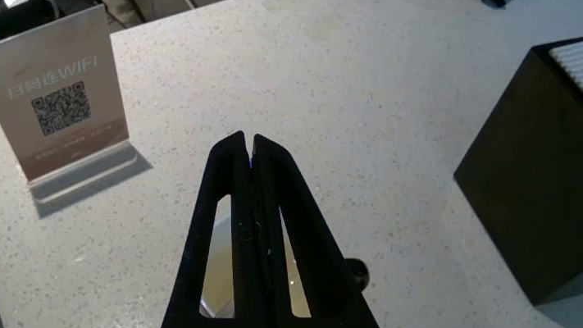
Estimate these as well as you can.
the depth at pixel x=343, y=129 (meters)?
0.546 m
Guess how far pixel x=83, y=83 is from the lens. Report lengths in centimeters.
41.0 cm
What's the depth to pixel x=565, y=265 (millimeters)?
412 mm
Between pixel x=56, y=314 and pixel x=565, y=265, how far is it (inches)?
15.0 in
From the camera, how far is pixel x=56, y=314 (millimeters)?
394 mm
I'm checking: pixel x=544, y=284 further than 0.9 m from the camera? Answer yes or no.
No
